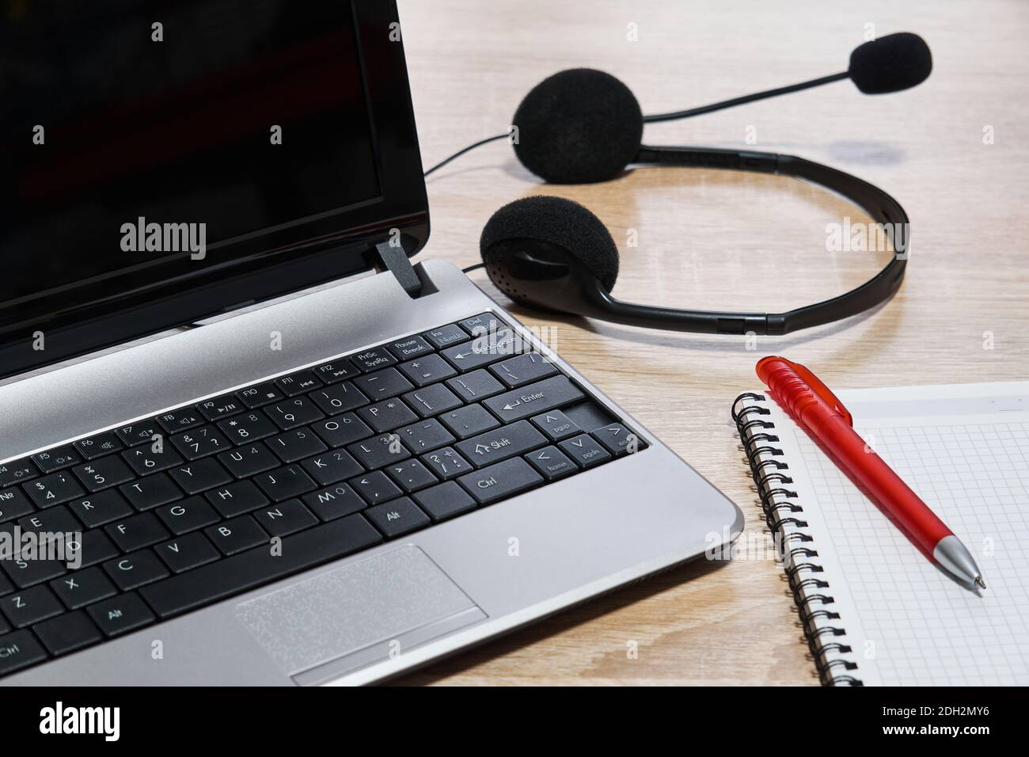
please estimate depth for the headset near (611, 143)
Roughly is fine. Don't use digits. Twenty-nine inches.
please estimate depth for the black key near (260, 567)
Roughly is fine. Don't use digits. Nineteen inches.
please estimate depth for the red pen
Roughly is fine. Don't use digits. Twenty-one inches.
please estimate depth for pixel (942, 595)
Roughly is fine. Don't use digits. Nineteen inches.
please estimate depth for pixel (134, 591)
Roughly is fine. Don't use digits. Nineteen inches.
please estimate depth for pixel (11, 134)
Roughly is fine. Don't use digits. Twenty-one inches.
